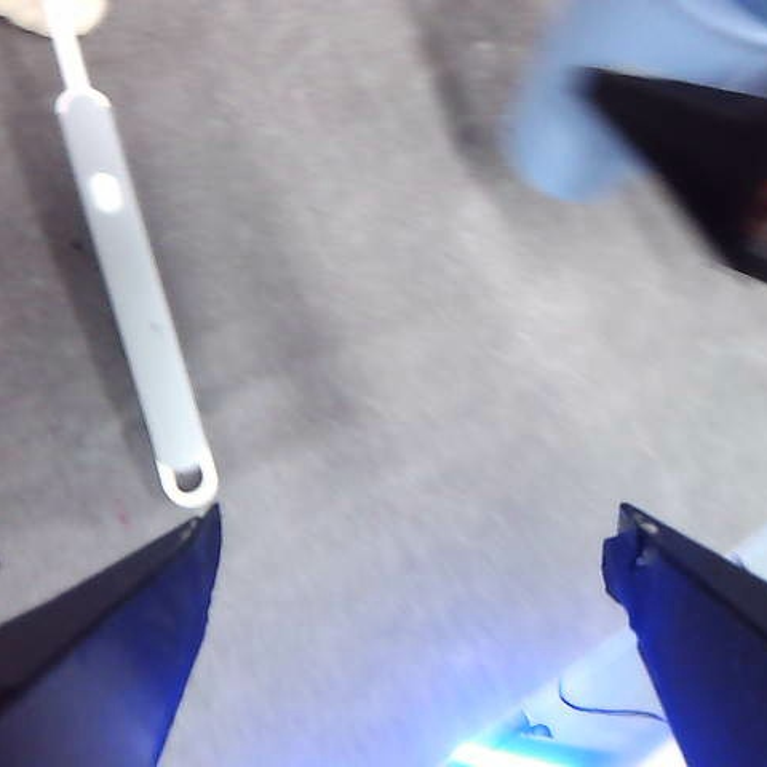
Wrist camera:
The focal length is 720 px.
1. If the camera image were accidentally flipped horizontally twice, which side of the gripper would the blue cup be on, left or right?
Right.
2. If the blue cup slid into the grey handle, which way would the grey handle get knocked from the camera's view, left or right?
Left.
3. If the image is covered over from the top downward, is the grey handle hidden before the blue cup?
No.
4. Which side of the photo is the grey handle not on, right or left?
Right.
